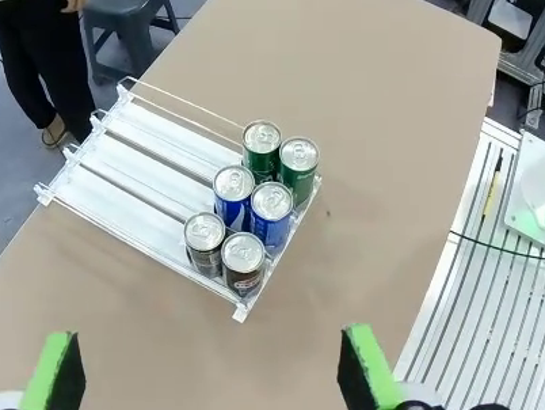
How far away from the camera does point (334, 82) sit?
0.857 meters

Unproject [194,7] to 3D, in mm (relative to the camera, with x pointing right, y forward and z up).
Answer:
(-363, 2211, 956)

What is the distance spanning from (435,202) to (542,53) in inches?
60.72

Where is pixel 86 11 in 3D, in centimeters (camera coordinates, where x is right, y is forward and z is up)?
(-67.1, 159.6, 71.0)

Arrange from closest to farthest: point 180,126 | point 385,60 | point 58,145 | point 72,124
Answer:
point 180,126
point 385,60
point 72,124
point 58,145

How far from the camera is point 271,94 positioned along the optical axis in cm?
83.6

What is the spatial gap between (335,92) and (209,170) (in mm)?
270

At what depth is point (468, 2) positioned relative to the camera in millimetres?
2241

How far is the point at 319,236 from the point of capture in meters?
0.728

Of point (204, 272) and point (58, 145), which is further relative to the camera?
point (58, 145)

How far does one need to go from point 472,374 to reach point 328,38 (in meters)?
0.672

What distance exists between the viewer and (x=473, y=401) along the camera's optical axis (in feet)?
2.485

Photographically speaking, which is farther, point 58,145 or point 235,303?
point 58,145

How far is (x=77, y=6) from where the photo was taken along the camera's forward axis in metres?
1.109

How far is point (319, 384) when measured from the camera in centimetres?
63.6

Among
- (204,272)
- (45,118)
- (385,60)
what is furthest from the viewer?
(45,118)

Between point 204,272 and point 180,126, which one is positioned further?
point 180,126

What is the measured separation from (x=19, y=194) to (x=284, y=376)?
1469 mm

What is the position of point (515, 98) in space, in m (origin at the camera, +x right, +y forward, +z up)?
(1.117, 1.998, 0.465)

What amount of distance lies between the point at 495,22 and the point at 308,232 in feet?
5.398

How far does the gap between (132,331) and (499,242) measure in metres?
0.697

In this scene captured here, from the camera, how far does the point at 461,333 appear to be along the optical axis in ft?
2.670

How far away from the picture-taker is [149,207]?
2.381 feet
